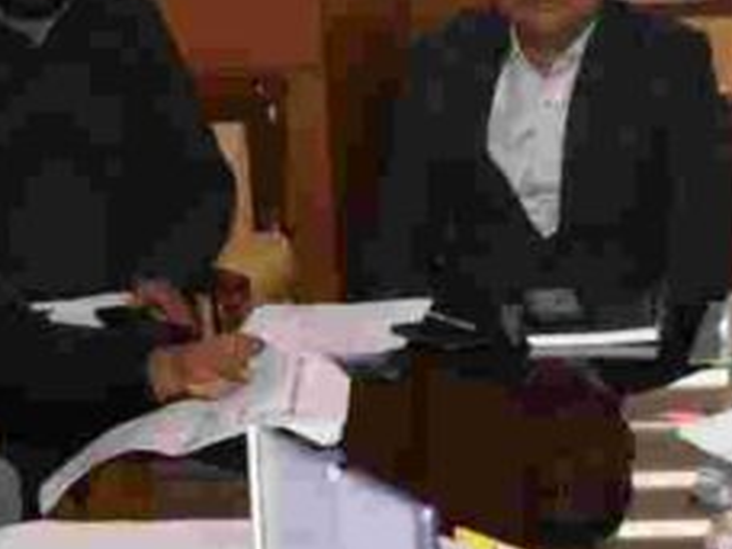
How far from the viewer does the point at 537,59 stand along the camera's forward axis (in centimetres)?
386

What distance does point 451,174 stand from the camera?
3864 millimetres

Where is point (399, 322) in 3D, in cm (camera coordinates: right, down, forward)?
(4, 6, 303)

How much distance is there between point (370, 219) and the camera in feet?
17.5

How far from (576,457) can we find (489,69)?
1606mm

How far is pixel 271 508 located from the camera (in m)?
1.35

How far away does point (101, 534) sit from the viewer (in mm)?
2207

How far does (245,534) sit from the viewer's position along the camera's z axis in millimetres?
2180

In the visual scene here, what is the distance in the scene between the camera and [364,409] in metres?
2.63

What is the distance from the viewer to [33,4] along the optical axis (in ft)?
13.6

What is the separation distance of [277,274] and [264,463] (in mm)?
3564

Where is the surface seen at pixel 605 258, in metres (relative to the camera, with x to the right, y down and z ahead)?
(0.37, -0.03, 3.73)

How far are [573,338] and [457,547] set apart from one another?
1.36 m

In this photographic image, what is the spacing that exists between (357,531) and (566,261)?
243 cm

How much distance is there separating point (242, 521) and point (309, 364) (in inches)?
22.1

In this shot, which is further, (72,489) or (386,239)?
(386,239)

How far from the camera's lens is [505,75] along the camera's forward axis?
12.8ft

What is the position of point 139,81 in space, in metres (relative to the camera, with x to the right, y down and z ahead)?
(-0.39, -0.33, 4.18)

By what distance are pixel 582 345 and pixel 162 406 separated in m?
0.54
